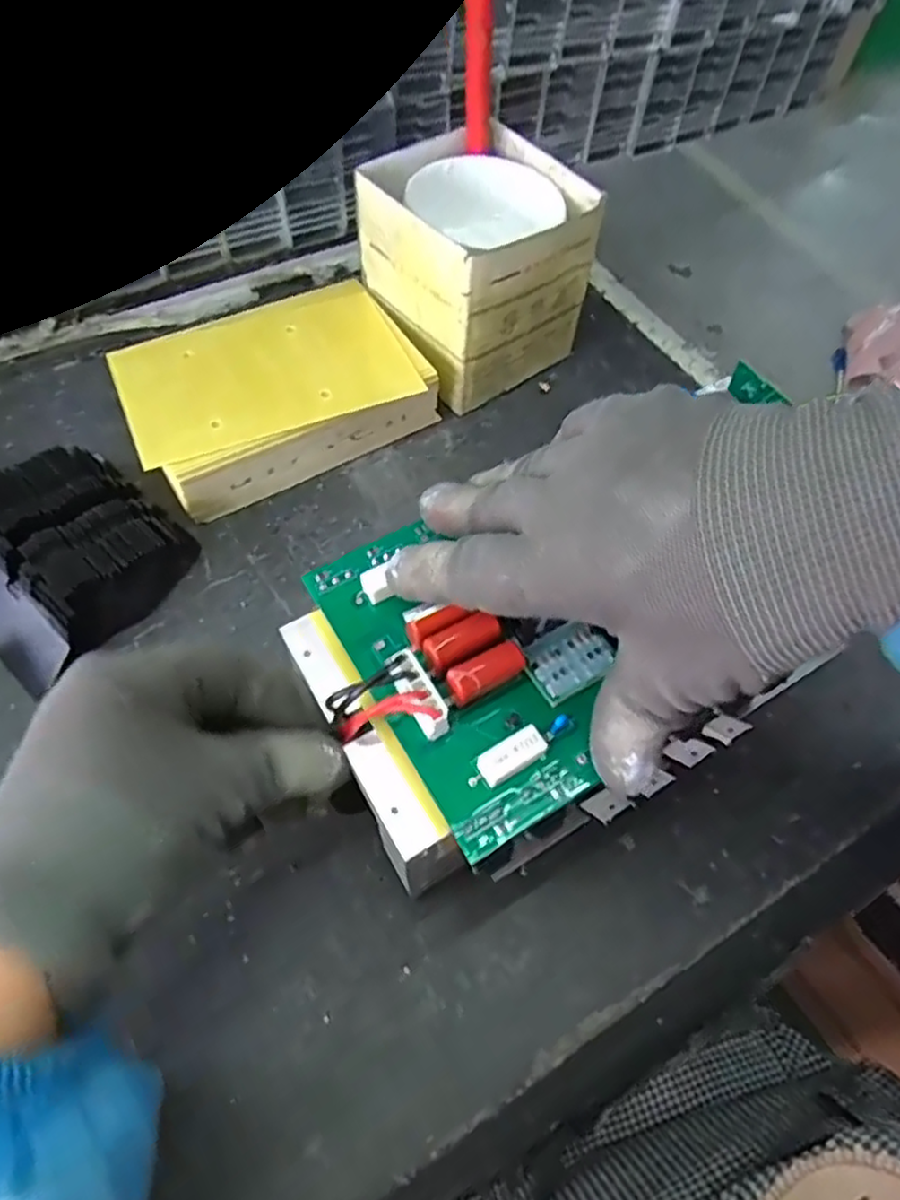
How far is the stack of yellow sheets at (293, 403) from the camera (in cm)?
43.2
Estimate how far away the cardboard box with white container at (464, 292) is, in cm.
45.4
